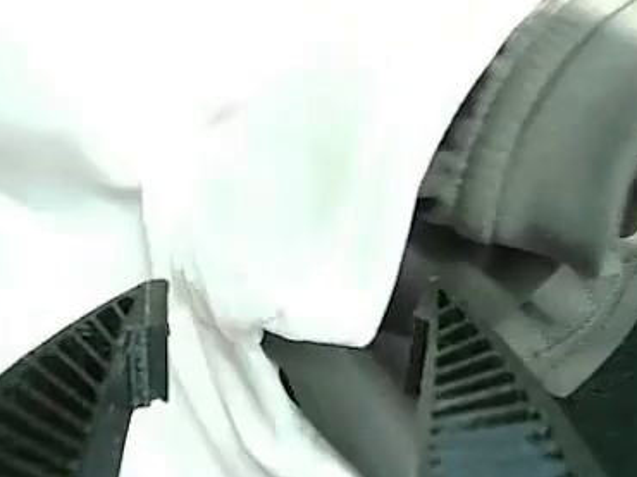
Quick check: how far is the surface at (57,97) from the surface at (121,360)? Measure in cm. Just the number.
9.2
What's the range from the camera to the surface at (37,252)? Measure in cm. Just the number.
19.8
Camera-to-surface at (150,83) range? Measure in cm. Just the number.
18.5
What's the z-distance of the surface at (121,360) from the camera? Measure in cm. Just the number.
11.3
